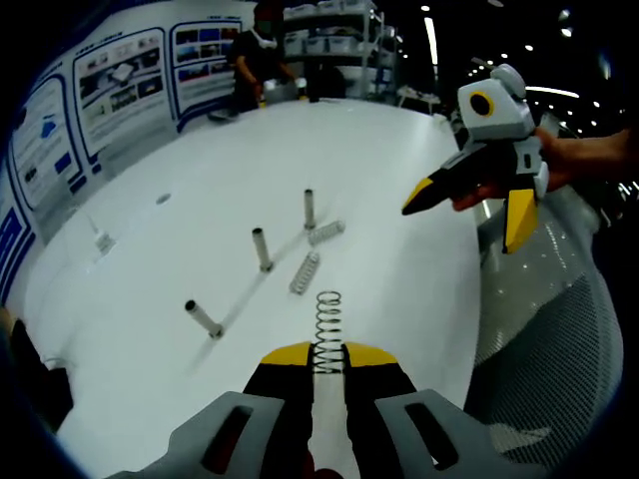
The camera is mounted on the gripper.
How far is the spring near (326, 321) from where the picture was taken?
19.3cm
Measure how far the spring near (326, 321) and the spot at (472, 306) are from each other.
17.8cm
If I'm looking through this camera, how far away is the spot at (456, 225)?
30.8cm
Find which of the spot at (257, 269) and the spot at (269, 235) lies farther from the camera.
the spot at (269, 235)
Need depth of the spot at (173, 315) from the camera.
18.8cm
